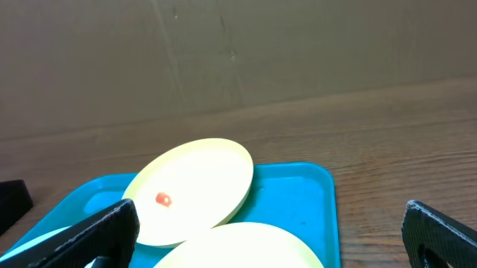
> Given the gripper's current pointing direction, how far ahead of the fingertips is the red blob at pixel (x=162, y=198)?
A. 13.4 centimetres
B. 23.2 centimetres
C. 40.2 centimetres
B
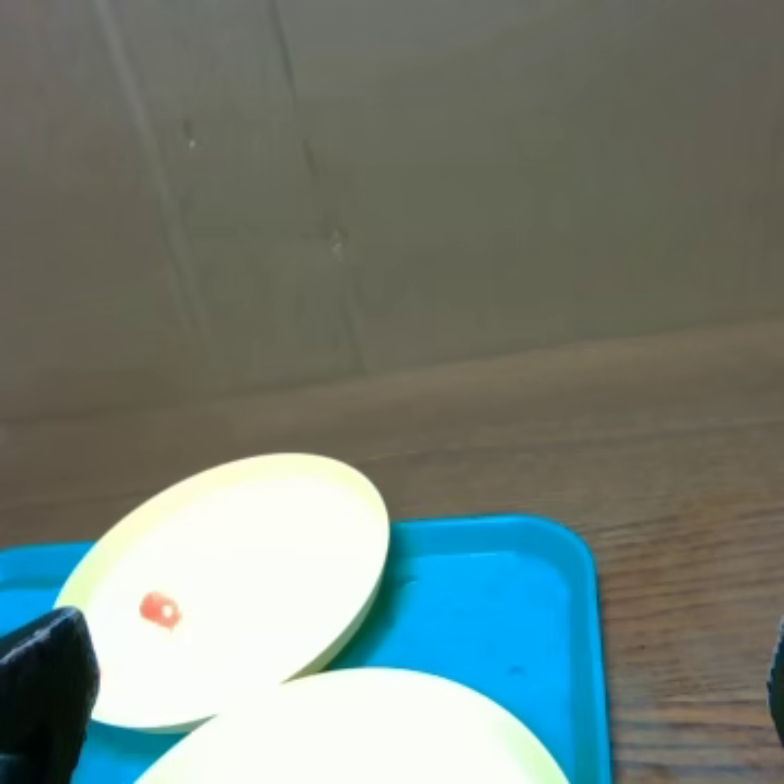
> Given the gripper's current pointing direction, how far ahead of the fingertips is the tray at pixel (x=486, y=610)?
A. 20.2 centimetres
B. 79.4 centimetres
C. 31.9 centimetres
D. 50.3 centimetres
A
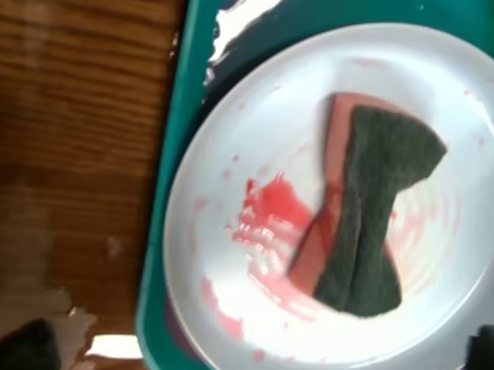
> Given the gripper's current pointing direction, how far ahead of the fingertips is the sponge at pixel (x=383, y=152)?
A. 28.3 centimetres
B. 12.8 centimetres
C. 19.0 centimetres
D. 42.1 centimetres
B
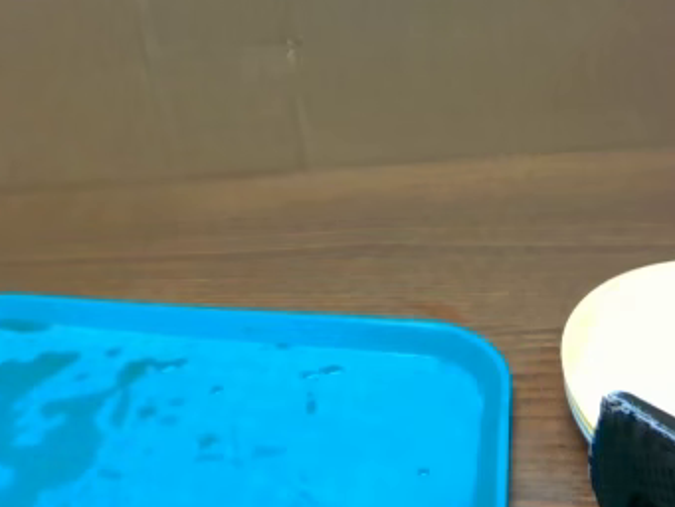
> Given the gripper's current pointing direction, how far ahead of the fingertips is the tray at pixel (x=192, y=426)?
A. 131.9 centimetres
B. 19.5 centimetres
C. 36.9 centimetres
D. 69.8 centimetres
B
